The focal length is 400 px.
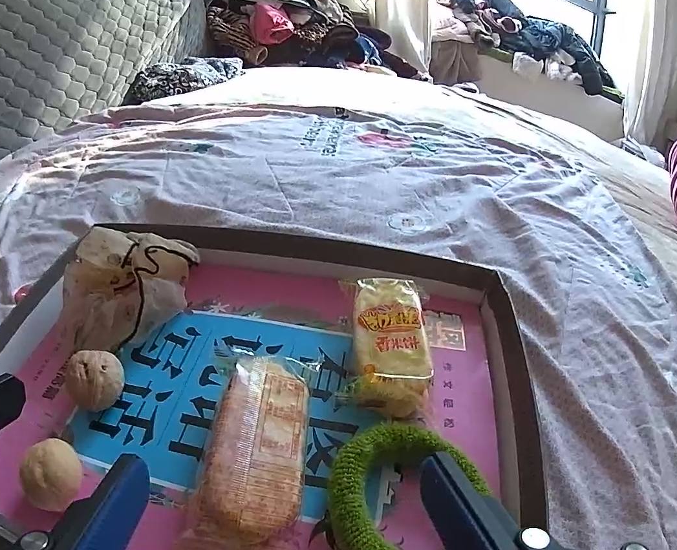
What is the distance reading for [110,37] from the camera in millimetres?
804

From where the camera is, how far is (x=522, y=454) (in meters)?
0.161

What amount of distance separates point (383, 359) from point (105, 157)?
0.483 metres

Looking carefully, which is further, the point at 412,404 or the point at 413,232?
the point at 413,232

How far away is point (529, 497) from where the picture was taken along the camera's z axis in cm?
14.1

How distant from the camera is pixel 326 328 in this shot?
0.238 metres

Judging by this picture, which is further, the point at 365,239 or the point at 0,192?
the point at 0,192

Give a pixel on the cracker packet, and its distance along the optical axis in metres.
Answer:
(256, 455), 0.141 metres

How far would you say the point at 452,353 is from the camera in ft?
0.756

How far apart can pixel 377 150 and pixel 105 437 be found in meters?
0.457

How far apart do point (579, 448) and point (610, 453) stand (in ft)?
0.071

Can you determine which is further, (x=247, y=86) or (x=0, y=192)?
(x=247, y=86)

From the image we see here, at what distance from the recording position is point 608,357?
0.794 feet

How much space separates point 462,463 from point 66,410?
0.682 ft

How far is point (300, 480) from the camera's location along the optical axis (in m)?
0.140

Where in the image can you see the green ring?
[350,500]

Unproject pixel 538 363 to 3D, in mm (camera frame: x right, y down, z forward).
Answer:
(131, 51, 230)

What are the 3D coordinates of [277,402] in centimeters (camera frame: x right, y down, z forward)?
(-2.6, 5.5, 16.3)

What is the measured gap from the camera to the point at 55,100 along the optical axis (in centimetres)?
67.1
